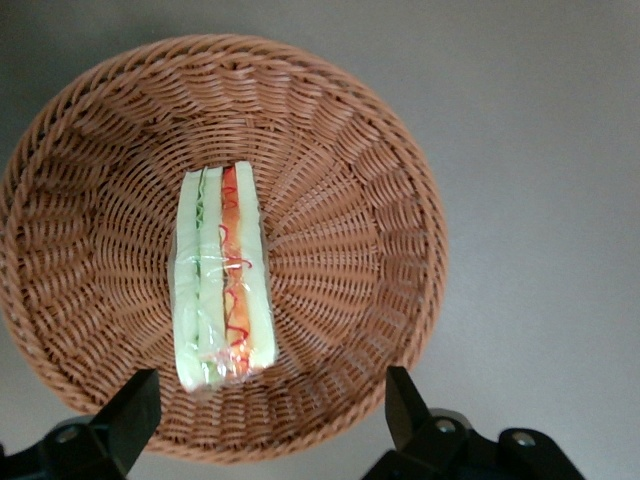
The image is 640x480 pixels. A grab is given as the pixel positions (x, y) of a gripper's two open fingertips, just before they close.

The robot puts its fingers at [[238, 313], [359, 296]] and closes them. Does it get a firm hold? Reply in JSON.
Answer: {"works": false, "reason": "finger_hits_object"}

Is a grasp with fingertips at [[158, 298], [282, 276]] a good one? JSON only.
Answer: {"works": true}

